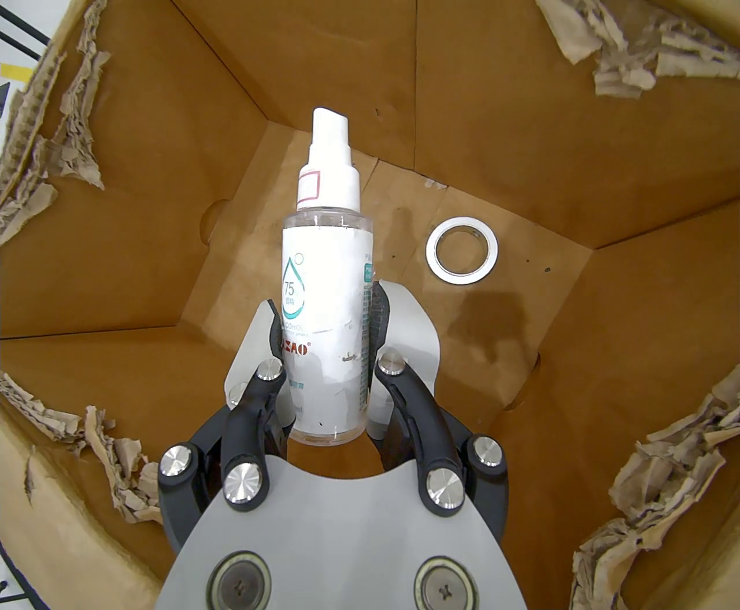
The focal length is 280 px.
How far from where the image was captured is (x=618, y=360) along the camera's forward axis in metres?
0.12

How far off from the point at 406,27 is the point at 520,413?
21.9cm

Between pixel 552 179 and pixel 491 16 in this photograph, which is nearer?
pixel 491 16

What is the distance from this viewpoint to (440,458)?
2.59 inches

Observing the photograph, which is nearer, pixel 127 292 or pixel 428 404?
pixel 428 404

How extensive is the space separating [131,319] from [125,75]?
173mm

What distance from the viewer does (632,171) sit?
0.364 ft

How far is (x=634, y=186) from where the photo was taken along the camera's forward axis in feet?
0.39

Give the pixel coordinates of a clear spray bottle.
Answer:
[326,278]

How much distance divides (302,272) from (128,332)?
22.4 centimetres

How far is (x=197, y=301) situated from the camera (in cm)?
26.5

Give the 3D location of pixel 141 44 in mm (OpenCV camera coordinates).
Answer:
(-118, -139, 138)

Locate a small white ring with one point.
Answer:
(461, 249)

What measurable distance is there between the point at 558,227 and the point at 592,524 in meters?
0.18

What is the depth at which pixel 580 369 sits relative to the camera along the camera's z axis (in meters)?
0.15

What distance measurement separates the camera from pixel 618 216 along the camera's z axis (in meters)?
0.14

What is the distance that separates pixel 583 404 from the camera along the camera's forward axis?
131 millimetres

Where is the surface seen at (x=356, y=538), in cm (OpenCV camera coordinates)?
(0.0, 5.4, 6.1)

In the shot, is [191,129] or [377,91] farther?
[191,129]
